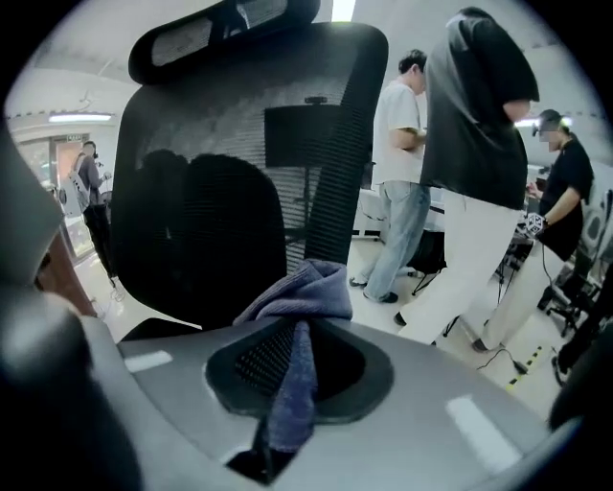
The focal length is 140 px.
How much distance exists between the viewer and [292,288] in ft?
0.321

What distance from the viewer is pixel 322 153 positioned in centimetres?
11.6

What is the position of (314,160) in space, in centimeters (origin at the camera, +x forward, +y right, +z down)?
(11.7, 0.7, -7.2)

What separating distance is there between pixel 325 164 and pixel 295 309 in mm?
118

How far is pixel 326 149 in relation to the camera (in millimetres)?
115

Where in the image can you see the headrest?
(221, 29)

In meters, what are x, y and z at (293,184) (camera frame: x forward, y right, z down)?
(0.122, -0.012, -0.051)

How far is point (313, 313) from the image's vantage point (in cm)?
9.3

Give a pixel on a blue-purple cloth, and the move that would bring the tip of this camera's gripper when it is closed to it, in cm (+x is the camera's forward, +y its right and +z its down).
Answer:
(305, 293), offset (-1.0, 0.6, -1.7)

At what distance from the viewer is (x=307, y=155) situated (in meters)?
0.117

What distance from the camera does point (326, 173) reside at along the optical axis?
0.387ft

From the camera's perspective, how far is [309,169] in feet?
0.388

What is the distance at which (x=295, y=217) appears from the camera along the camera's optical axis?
0.414ft
